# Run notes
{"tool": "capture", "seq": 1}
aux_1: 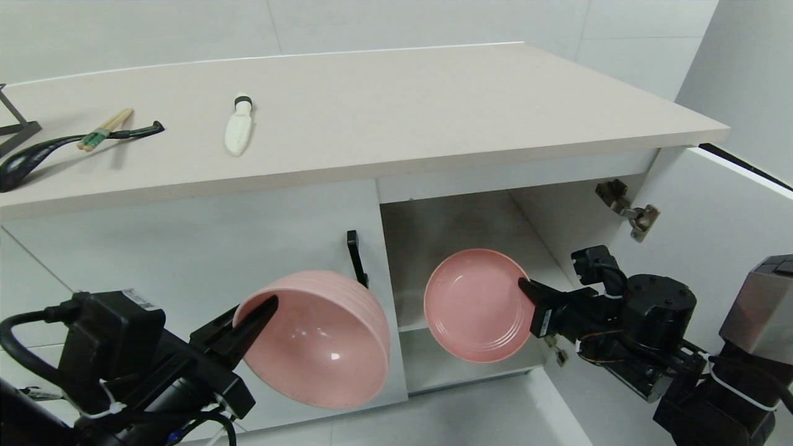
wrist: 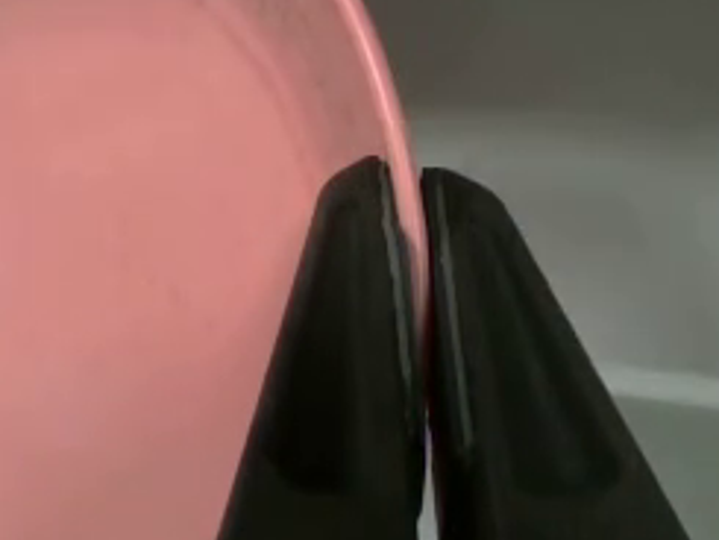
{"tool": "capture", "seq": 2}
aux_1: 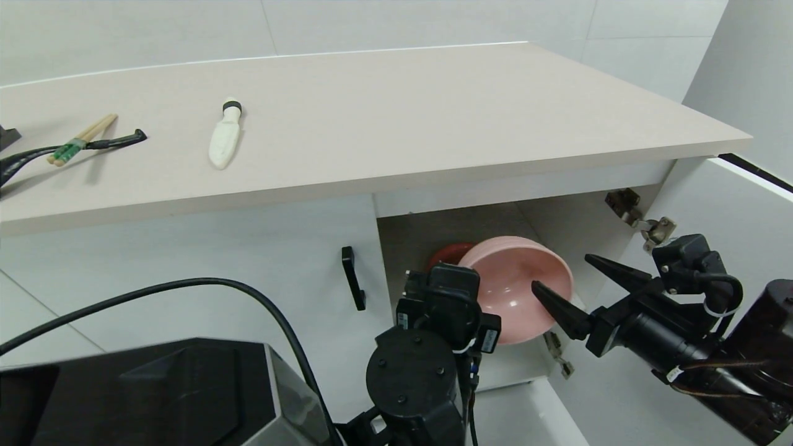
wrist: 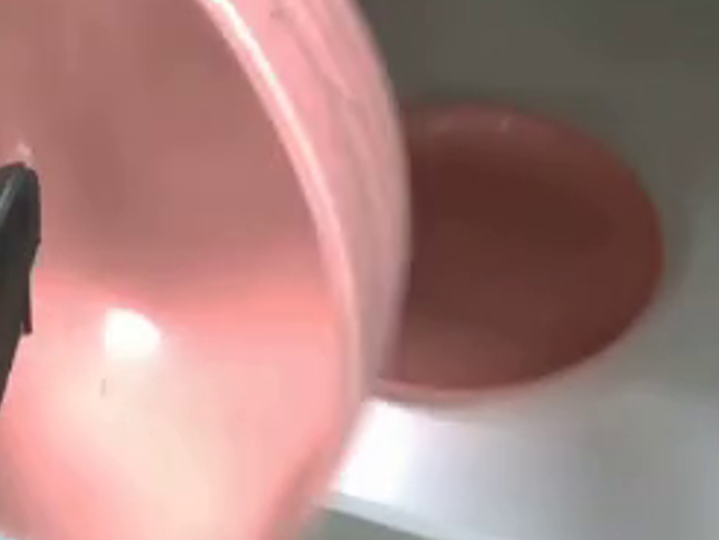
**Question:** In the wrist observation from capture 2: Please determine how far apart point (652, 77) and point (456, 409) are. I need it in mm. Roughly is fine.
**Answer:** 245 millimetres

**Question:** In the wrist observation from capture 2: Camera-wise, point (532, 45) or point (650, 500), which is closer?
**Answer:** point (650, 500)

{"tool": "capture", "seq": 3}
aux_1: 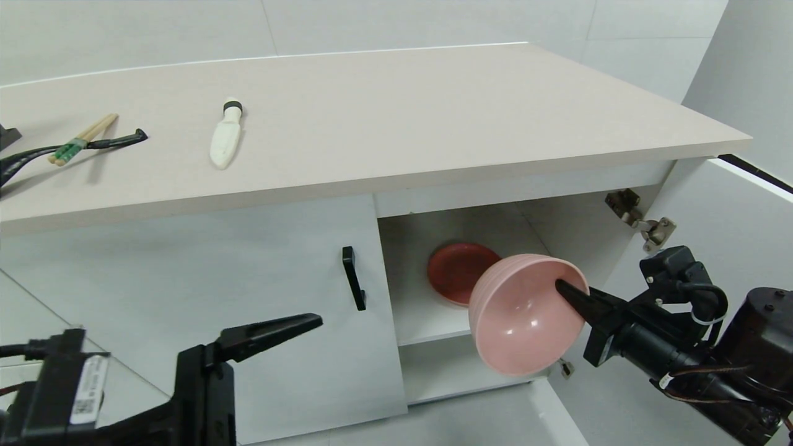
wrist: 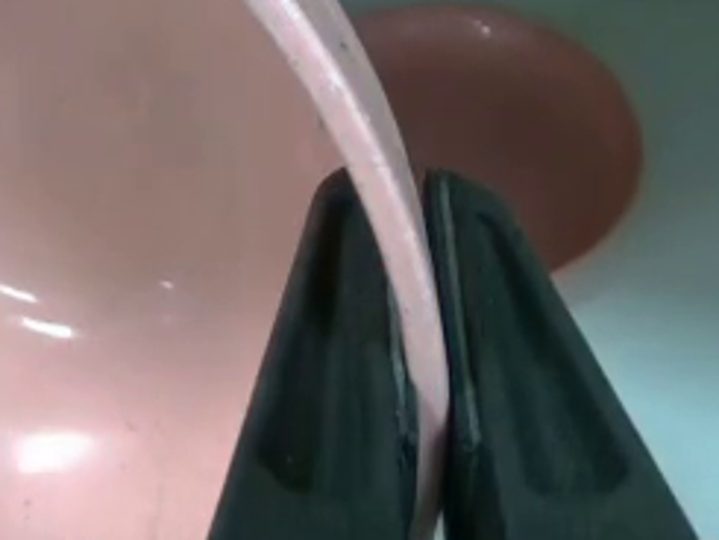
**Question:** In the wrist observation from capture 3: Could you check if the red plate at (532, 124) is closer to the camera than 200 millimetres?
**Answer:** nope

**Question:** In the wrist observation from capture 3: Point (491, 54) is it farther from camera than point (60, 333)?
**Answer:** yep

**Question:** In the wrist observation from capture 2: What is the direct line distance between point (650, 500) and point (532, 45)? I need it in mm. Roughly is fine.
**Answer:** 292 millimetres

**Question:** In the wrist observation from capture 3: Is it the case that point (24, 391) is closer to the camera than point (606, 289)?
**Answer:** yep

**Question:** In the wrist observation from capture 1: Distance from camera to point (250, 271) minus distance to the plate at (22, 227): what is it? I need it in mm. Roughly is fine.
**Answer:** -27 millimetres

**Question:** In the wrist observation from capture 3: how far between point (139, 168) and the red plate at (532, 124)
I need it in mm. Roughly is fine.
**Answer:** 321 millimetres

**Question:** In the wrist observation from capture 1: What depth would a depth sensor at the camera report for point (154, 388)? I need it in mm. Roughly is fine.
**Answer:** 169 millimetres

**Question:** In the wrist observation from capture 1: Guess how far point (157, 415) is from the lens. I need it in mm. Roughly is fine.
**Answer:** 169 millimetres

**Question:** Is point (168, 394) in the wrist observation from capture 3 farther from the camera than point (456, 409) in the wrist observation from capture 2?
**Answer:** nope

